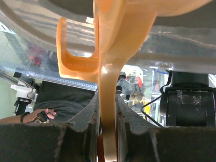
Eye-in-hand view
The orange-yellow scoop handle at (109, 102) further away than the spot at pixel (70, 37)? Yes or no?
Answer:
no
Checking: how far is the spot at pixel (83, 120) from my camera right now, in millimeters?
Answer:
84 mm
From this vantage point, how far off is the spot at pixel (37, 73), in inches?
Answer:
24.9 in
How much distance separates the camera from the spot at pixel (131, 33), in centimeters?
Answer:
6.6 cm
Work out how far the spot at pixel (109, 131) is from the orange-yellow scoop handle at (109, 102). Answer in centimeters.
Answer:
2.2 cm
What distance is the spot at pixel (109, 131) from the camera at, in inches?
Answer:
3.8 in
